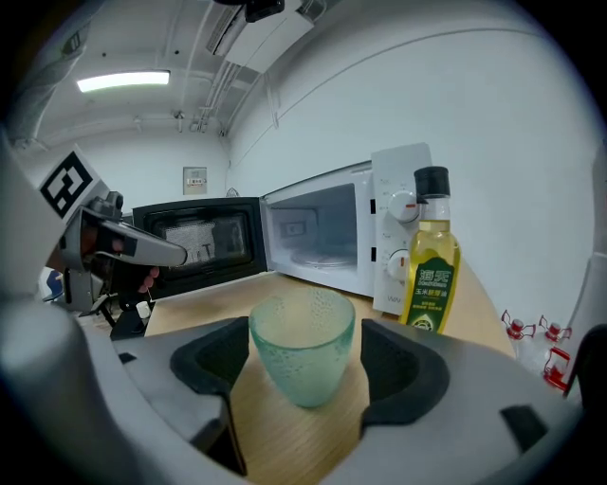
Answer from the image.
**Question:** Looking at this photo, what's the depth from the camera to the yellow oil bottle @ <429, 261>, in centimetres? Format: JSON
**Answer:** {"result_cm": 10.0}

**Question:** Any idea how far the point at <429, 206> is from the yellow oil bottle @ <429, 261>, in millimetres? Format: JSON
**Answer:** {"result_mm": 50}

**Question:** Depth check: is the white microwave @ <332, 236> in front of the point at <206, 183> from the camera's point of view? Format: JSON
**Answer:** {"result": true}

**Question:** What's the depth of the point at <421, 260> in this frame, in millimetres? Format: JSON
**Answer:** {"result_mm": 108}

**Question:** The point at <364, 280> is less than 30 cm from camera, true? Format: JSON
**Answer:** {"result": true}

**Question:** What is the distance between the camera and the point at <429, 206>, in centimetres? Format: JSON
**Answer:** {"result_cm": 10.1}

